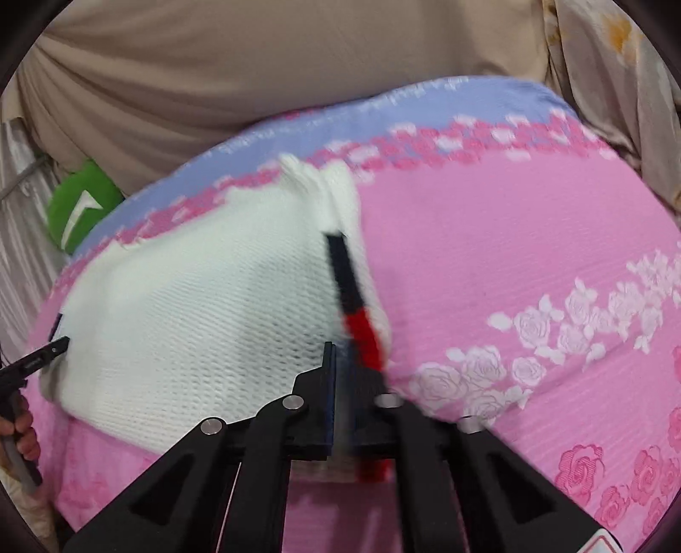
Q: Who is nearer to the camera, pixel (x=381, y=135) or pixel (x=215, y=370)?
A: Pixel (x=215, y=370)
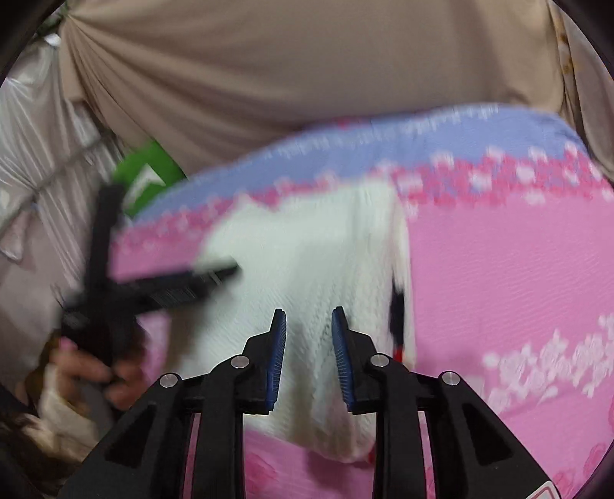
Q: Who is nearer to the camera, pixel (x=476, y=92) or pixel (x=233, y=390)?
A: Pixel (x=233, y=390)
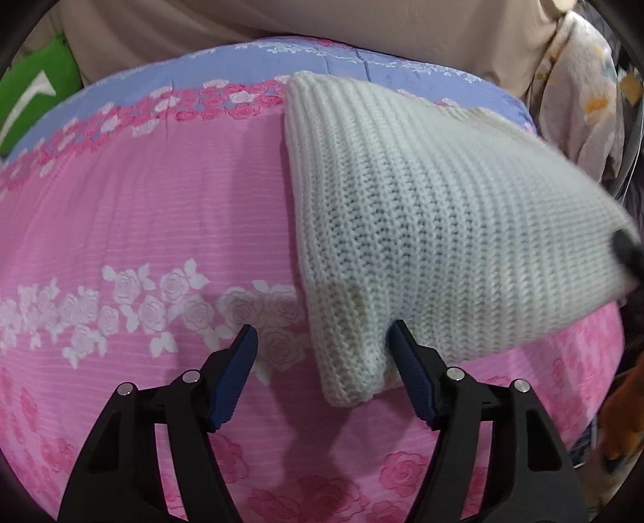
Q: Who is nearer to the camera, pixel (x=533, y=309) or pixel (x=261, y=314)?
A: Pixel (x=533, y=309)
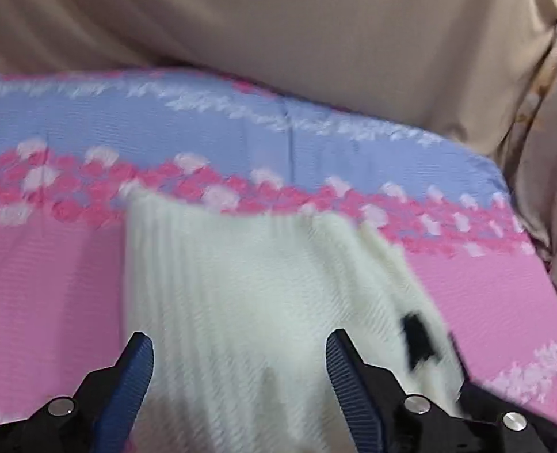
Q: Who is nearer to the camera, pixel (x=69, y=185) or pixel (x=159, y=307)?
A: Pixel (x=159, y=307)
